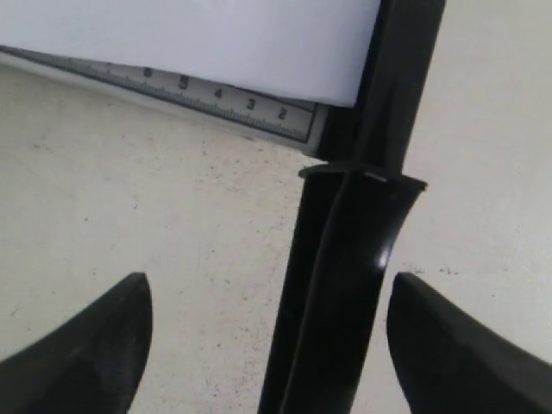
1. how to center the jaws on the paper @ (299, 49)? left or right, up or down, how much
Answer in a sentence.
The planar move that aligns the end effector with the paper is 0.8 cm right and 6.6 cm up.
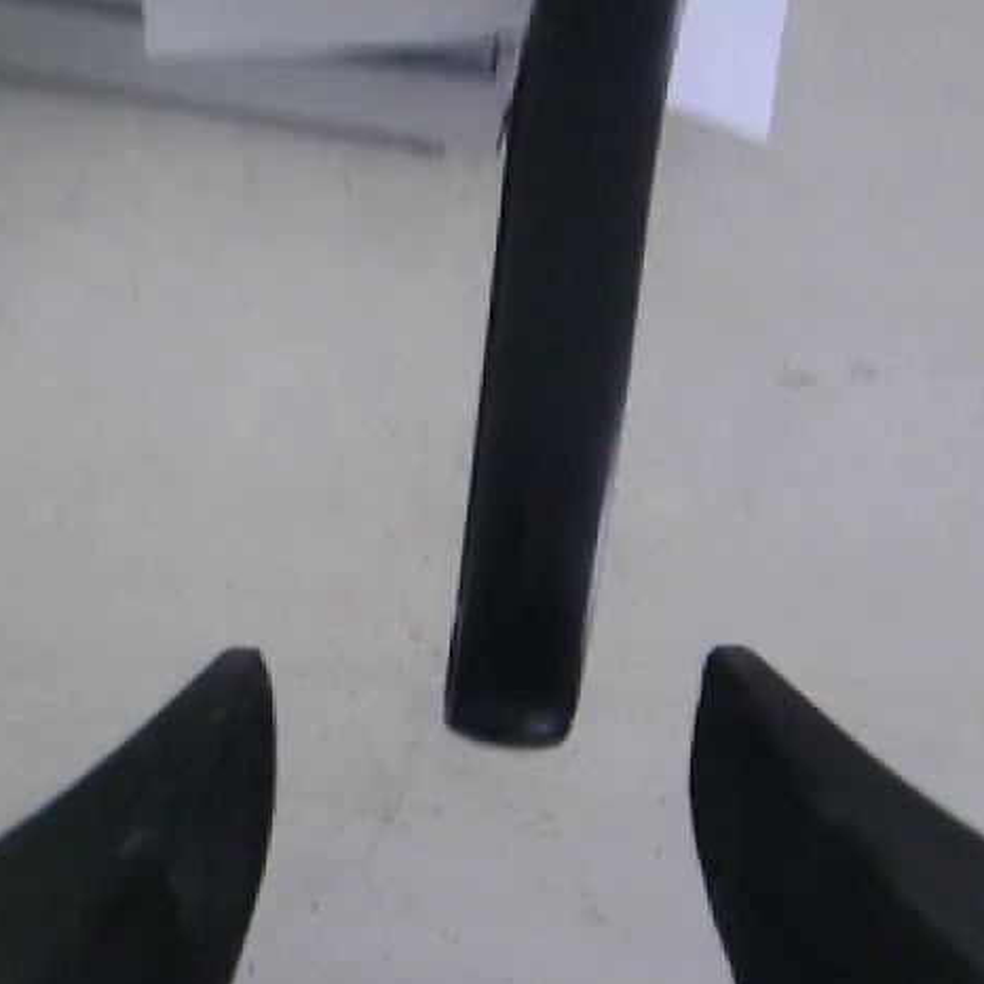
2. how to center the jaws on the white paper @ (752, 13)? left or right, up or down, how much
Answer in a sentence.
The planar move that aligns the end effector with the white paper @ (752, 13) is 4.7 cm right and 7.8 cm up.
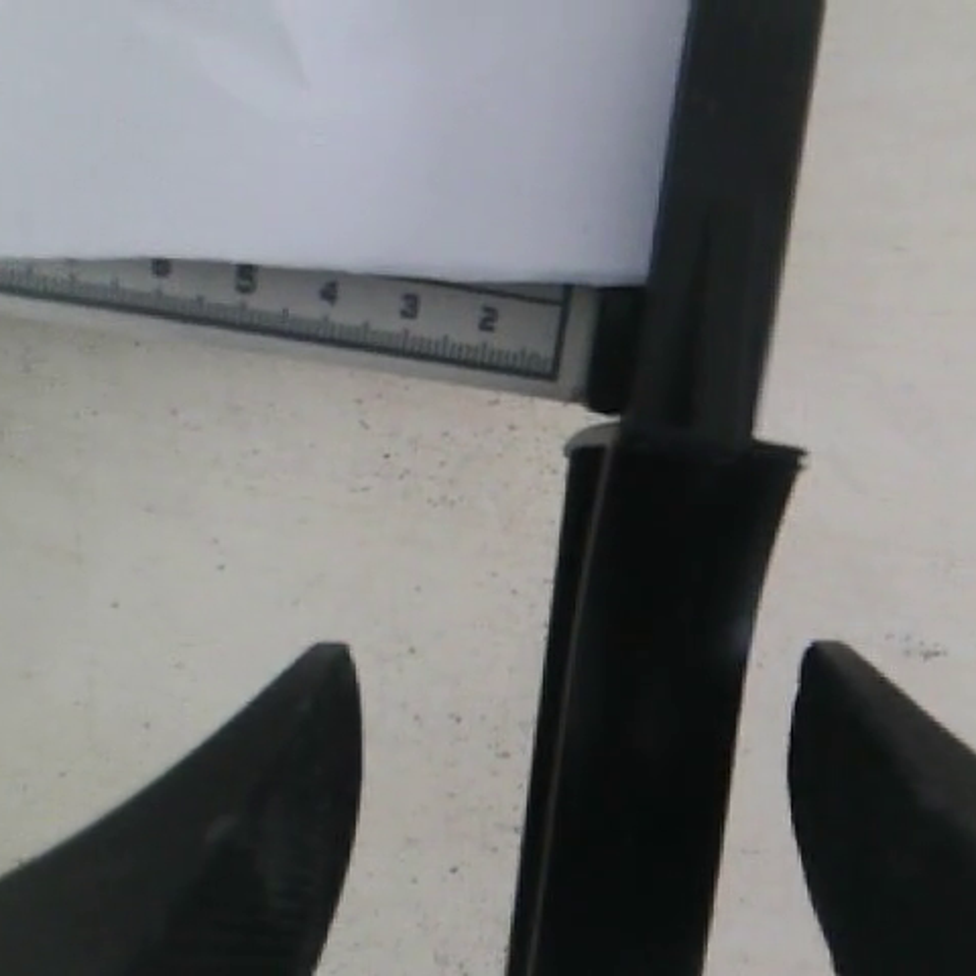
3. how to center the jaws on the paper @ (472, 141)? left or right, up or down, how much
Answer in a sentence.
The planar move that aligns the end effector with the paper is 1.3 cm left and 6.4 cm up.
